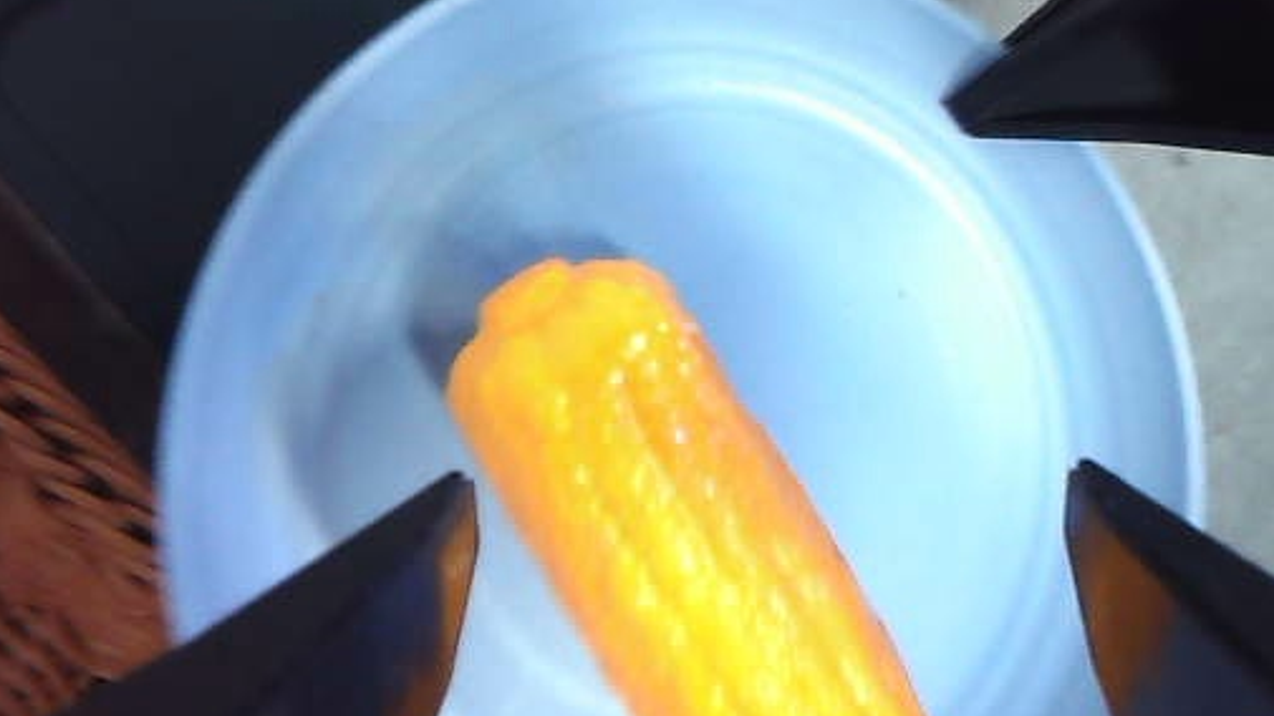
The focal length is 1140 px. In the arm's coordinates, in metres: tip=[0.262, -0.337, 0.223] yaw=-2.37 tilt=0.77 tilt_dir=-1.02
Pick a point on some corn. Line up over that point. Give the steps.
Corn: pixel (684, 553)
Spot straight below the gripper: (675, 578)
Error right in the image ~ 0.001 m
Error up in the image ~ 0.004 m
Image right, in the arm's axes = (cos(yaw), sin(yaw)) = (cos(-2.37), sin(-2.37)) = (-0.717, -0.697)
Image up, in the arm's axes = (-sin(yaw), cos(yaw)) = (0.697, -0.717)
Move = error right * image right + error up * image up = 0.001 * (-0.717, -0.697) + 0.004 * (0.697, -0.717) = (0.002, -0.004) m
New position = tip + move = (0.262, -0.337) + (0.002, -0.004) = (0.264, -0.341) m
Distance to move = sqrt(0.002**2 + (-0.004)**2) = 0.004 m
Lined up before moving (within 0.02 m)? 0.004 < 0.02, so yes
